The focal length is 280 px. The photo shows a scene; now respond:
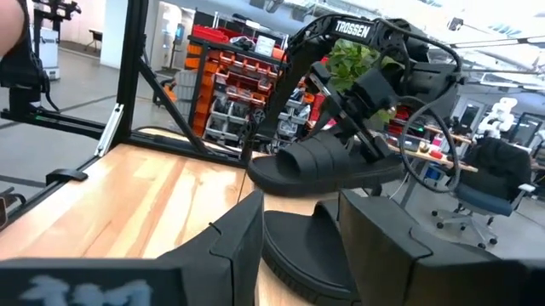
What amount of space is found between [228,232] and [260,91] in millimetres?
2267

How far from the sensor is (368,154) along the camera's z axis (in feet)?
1.443

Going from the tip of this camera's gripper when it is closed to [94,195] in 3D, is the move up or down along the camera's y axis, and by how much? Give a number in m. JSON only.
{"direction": "down", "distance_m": 0.054}

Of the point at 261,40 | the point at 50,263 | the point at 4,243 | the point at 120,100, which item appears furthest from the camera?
the point at 261,40

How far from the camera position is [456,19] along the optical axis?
406.0 cm

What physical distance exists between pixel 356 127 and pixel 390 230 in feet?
1.236

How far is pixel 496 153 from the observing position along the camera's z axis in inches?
105.02

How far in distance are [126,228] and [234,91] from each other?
198.0 cm

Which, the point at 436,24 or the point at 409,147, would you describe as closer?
the point at 409,147

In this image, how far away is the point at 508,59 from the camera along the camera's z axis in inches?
162.17

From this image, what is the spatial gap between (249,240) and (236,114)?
2.294 meters

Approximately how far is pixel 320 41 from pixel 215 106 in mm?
1852

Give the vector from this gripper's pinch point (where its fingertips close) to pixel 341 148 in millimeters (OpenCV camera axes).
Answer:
(95, -28, 315)

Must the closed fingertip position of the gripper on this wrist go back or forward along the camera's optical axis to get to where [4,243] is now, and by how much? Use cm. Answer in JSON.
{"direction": "forward", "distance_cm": 23.0}

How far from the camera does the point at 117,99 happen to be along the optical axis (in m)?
0.676

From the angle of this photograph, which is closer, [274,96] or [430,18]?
[274,96]

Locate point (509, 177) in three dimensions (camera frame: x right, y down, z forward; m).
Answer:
(2.285, 0.224, 2.629)

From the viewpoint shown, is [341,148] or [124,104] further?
[124,104]

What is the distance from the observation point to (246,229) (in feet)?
0.233

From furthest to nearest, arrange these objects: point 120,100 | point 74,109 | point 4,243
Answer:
point 74,109, point 120,100, point 4,243

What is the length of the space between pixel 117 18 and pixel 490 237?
577.4 cm

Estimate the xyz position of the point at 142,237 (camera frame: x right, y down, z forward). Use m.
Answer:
(-0.199, 0.127, 0.415)

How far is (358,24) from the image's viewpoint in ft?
1.617

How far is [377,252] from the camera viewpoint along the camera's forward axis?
73mm

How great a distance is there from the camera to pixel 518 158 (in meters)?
2.608

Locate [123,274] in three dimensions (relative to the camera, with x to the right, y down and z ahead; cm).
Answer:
(-1.9, 1.5, 3.4)

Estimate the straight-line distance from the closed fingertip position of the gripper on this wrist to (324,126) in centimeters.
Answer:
33.7
